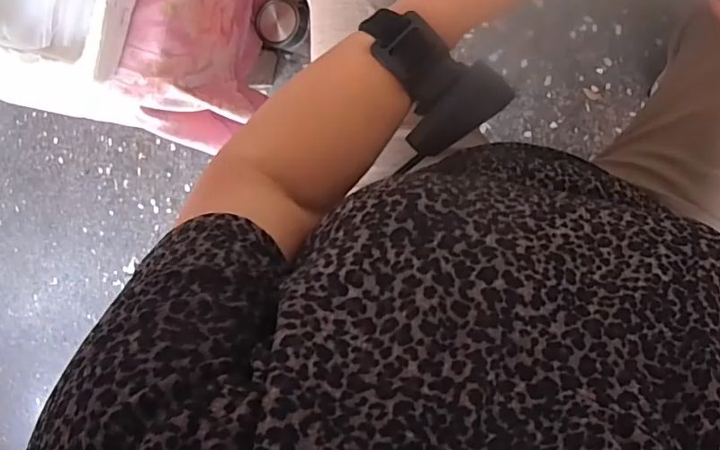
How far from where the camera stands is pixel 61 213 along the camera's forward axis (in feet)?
3.706

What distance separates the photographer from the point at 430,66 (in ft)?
1.039

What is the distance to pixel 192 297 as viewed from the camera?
0.213 meters

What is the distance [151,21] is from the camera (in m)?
0.539

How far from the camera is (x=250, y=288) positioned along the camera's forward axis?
0.763 ft

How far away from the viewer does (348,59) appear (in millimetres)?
310

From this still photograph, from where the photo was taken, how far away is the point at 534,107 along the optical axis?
0.831 meters

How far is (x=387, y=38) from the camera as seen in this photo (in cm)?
30.9

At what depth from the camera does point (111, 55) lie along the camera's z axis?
51.9 cm

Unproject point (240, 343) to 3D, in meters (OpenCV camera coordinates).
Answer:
(-0.047, 0.046, 0.207)
